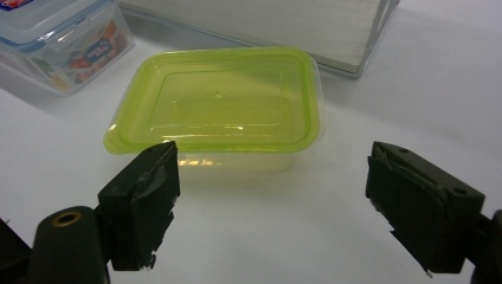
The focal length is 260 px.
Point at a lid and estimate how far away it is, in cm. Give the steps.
Pixel: (218, 99)
Edges: (122, 101), (316, 99)
Size in pixels = √((316 − 122)² + (101 − 99)²) = 194 px
True size ≈ 15.2 cm
Distance = focal length × true size ÷ size in pixels = 260 × 15.2 ÷ 194 = 20.4 cm
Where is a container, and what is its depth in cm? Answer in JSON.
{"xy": [65, 37], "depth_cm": 23.7}
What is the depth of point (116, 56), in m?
0.299
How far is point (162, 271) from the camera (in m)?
0.177
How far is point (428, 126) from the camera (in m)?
0.226
